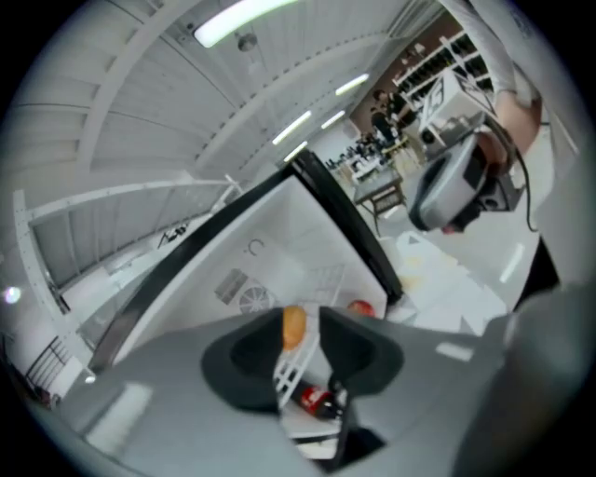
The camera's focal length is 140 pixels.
**Quick one: depth of the apple at (361, 308)?**
12.4 inches

**Check which of the spot at pixel (317, 224) and the spot at pixel (249, 170) is farther from the camera.**
the spot at pixel (249, 170)

**Find out if the spot at pixel (270, 294) is farther than 30 inches from the camera**
no

**How big is the depth gap between the spot at pixel (400, 308) and the spot at pixel (295, 327)?**
3.8 inches

**Depth estimate for the spot at pixel (313, 327), please.**
10.1 inches

**How distant is the apple at (361, 308) from the spot at pixel (257, 293)?**
10.7 inches

